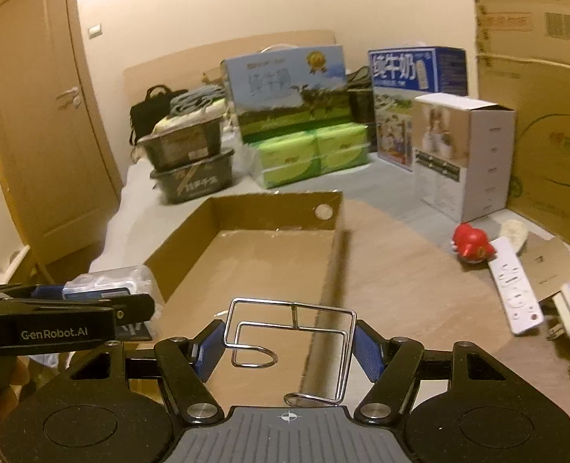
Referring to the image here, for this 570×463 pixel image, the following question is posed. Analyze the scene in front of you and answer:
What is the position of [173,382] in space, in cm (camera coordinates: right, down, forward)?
(-2.9, 3.8, 6.5)

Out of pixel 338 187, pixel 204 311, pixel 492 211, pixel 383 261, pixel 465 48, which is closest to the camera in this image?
pixel 204 311

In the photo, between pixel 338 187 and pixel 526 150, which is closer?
pixel 526 150

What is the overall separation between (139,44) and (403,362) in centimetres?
188.2

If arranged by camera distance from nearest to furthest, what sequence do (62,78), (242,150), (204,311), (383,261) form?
(204,311), (383,261), (242,150), (62,78)

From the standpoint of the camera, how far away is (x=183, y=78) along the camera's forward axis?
1434mm

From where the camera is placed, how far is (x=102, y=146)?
58.17 inches

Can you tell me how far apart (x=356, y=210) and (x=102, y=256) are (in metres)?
0.492

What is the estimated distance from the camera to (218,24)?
55.49 inches

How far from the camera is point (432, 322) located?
264 millimetres

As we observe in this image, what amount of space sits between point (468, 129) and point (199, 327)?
0.426 meters

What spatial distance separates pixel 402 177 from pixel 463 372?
1.884 feet

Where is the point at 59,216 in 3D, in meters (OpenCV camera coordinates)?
(-1.467, -0.129, 1.528)

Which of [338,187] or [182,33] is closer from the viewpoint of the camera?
[338,187]

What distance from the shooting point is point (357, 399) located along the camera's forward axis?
0.204 m

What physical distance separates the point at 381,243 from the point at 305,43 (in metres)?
1.715

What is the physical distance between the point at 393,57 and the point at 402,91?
7.7 cm

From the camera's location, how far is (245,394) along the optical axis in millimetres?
231

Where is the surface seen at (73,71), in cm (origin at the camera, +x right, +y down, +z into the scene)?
(-122.2, -96.7, 121.2)

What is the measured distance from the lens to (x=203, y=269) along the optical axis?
0.402 metres

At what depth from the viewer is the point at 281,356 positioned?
261mm

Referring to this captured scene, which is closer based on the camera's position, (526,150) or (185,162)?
(526,150)

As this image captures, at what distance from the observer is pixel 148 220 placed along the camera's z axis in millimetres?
607
